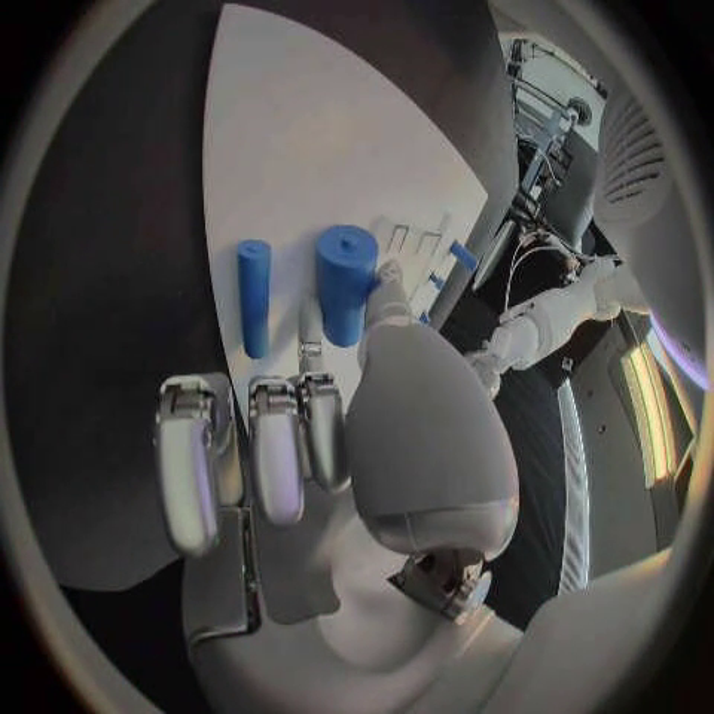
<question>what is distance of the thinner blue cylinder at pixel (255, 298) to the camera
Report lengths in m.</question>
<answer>That's 0.081 m.</answer>
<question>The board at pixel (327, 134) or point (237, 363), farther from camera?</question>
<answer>Looks like point (237, 363).</answer>
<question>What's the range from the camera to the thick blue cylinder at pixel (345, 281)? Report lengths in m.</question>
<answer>It's roughly 0.105 m from the lens.</answer>
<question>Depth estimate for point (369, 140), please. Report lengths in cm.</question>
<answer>About 8.6 cm from the camera.</answer>
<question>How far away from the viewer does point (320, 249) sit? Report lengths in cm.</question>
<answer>It's about 10.0 cm away.</answer>
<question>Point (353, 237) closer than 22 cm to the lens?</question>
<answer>Yes.</answer>
